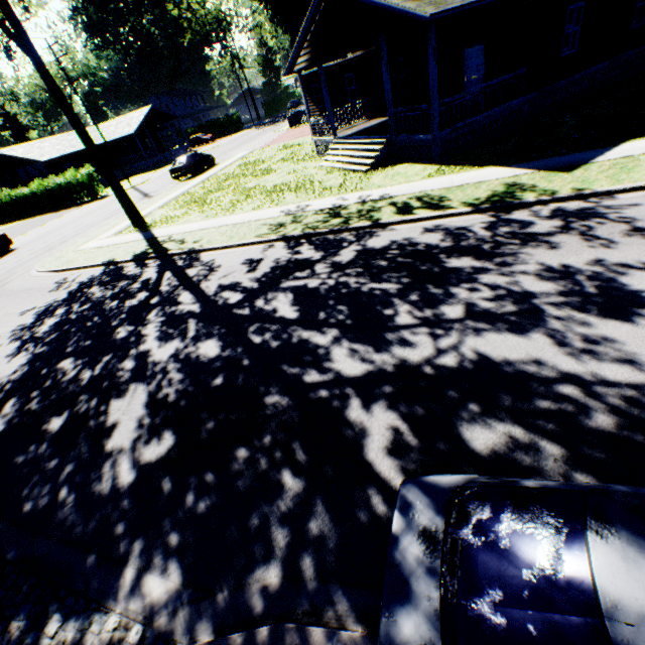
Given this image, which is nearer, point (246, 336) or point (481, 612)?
point (481, 612)

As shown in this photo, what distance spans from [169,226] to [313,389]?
14119 millimetres

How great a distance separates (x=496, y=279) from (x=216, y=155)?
3851 cm

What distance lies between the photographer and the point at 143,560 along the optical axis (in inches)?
148

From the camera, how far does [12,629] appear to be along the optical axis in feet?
11.6

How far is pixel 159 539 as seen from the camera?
3.91 metres

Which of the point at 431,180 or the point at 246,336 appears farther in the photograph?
the point at 431,180

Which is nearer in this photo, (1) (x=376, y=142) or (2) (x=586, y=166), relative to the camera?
(2) (x=586, y=166)

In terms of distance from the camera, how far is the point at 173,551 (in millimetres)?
3756

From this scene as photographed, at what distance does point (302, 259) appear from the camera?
9.16 metres

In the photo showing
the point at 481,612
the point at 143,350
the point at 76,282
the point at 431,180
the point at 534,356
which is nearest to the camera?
the point at 481,612

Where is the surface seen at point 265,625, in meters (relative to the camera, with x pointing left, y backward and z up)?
(0.53, -3.02, -2.84)

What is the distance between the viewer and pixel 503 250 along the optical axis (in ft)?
22.7

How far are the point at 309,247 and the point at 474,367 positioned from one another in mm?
6331

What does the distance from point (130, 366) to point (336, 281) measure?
4.97 meters

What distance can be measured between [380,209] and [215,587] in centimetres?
995

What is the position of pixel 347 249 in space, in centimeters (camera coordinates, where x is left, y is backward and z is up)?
(-68, -894, 202)

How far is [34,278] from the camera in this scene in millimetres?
14891

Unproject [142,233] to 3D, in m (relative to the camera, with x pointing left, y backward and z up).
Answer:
(8.99, -16.11, 4.46)

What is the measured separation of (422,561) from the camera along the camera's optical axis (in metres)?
2.16

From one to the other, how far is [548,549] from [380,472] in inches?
87.2

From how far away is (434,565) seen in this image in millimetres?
2119

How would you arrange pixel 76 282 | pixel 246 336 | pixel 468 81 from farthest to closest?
pixel 468 81, pixel 76 282, pixel 246 336
